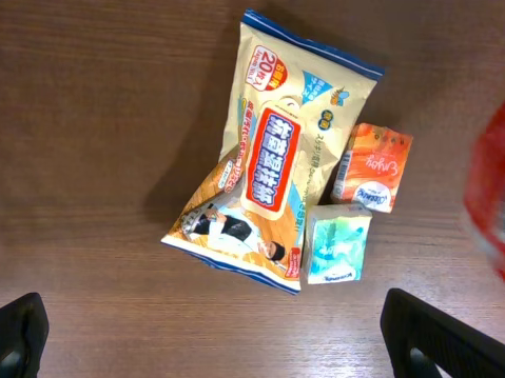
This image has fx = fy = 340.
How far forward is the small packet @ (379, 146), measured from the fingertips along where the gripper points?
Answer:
Around 229mm to go.
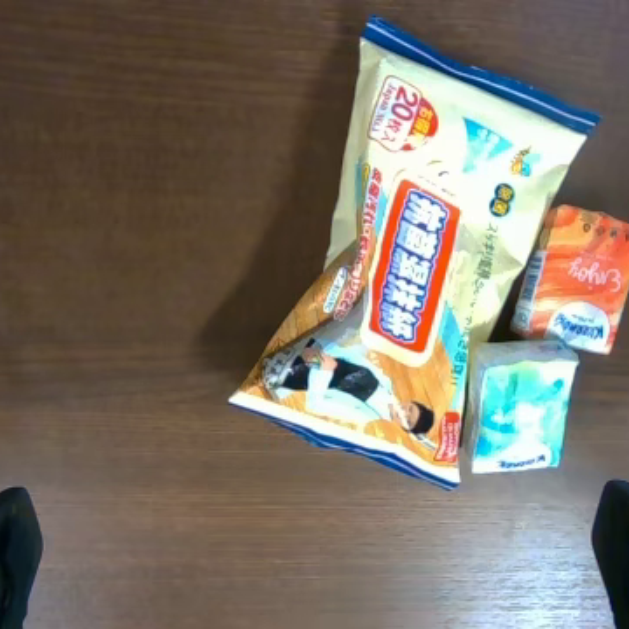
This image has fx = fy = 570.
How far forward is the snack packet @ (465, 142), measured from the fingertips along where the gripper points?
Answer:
Around 240mm to go.
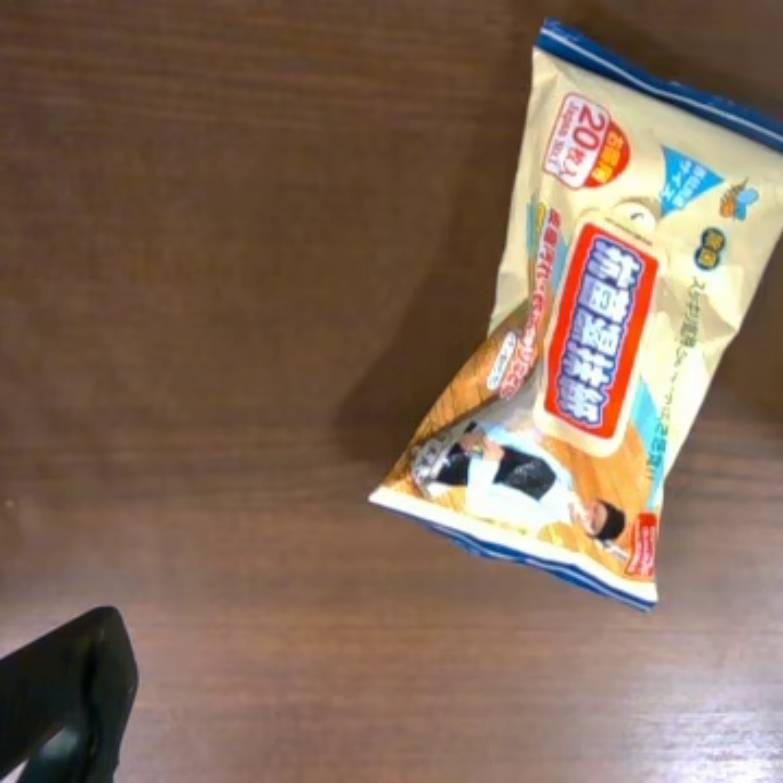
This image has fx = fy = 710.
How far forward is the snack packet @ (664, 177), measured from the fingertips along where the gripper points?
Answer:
Around 243mm to go.
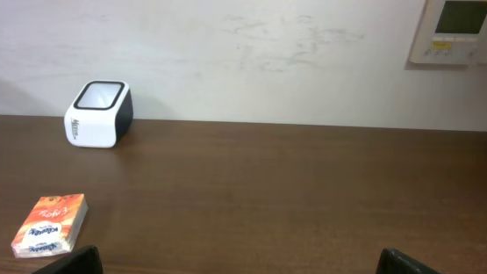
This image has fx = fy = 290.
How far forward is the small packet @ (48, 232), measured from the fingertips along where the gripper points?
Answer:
Around 158mm to go.
